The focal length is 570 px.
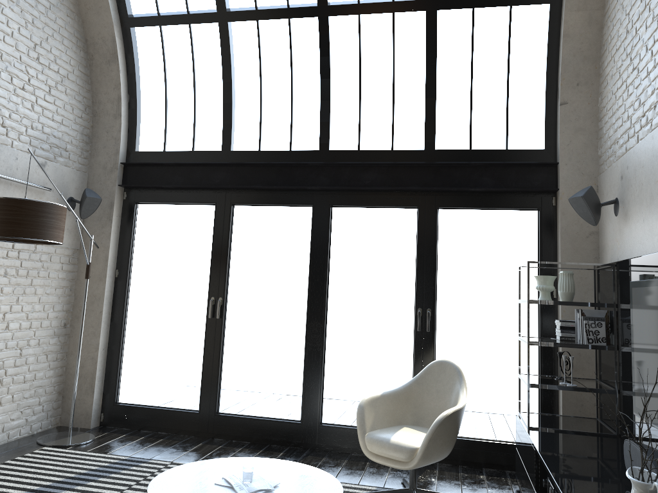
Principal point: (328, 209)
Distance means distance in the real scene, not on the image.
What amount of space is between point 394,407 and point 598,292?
1.82 m

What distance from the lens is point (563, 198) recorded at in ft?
16.1

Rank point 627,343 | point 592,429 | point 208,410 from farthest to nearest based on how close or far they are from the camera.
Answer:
point 208,410, point 592,429, point 627,343

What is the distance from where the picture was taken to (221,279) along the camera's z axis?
5.57 metres

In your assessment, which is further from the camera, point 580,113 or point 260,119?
point 260,119

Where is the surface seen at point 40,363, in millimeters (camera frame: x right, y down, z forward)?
(-2674, 1431, 5276)

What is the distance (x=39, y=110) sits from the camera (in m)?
5.20

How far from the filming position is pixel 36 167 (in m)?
5.18

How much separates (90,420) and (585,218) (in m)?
4.83

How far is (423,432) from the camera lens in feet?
13.2

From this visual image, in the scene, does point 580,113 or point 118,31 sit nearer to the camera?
point 580,113

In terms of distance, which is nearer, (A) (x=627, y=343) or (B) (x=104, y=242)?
(A) (x=627, y=343)

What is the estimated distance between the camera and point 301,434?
204 inches

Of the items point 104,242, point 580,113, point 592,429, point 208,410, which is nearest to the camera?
point 592,429

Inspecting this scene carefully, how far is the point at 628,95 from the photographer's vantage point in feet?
13.3

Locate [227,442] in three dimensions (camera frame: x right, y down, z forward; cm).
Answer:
(-93, 215, 525)

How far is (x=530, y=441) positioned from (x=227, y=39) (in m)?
4.41

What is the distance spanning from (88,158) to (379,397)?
151 inches

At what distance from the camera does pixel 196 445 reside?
507 cm

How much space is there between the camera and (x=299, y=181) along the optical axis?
5513mm

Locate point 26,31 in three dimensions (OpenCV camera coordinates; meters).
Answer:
(-2.68, -1.57, 5.02)

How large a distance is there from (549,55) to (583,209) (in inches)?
62.6

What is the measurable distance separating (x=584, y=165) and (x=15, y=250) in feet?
16.4
